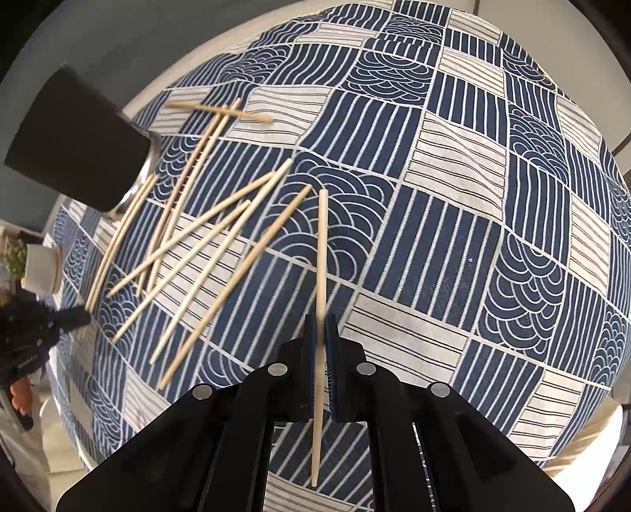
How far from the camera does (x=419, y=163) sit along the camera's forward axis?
141 millimetres

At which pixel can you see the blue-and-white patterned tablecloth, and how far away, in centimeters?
(454,221), 13.0 centimeters

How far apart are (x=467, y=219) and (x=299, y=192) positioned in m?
0.109

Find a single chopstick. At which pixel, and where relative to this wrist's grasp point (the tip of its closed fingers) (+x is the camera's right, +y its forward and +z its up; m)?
(322,276), offset (0.003, 0.000, 0.029)

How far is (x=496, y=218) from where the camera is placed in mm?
123

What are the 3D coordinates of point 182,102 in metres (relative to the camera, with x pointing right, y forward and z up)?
(-0.156, 0.210, 0.189)

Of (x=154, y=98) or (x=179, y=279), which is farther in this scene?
(x=154, y=98)

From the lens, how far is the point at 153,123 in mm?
217

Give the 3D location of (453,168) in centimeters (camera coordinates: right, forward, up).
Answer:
(9.4, 13.5, 6.4)

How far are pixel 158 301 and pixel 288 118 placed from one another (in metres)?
0.179

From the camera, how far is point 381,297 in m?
0.131

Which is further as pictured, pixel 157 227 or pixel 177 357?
pixel 157 227

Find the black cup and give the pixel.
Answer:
(75, 142)

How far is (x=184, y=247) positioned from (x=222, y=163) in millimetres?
73

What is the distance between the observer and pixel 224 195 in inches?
6.55

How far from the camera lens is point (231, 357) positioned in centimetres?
14.3

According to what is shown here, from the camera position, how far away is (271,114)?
17.2cm

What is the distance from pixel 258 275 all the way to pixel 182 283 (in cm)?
6.4

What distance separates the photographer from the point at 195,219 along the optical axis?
168mm
